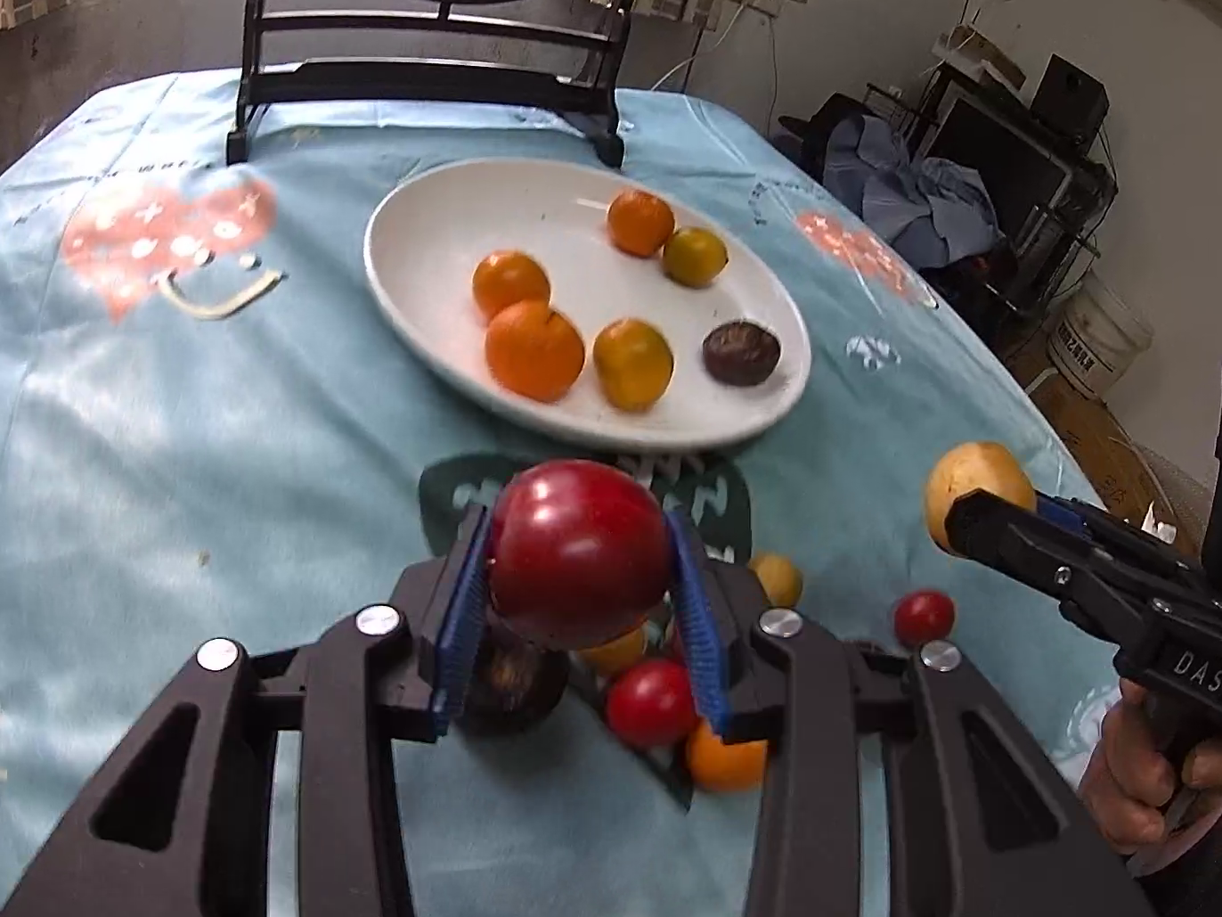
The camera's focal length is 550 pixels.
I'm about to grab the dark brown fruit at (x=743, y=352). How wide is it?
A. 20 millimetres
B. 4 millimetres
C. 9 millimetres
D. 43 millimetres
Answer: D. 43 millimetres
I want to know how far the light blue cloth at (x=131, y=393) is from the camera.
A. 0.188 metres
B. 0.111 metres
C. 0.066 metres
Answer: A. 0.188 metres
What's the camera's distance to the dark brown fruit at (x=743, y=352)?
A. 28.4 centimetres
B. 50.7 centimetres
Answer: A. 28.4 centimetres
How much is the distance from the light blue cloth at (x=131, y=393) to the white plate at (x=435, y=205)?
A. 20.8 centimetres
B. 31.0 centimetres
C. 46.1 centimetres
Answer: A. 20.8 centimetres
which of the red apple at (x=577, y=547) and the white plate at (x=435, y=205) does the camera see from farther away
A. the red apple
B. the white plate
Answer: B. the white plate
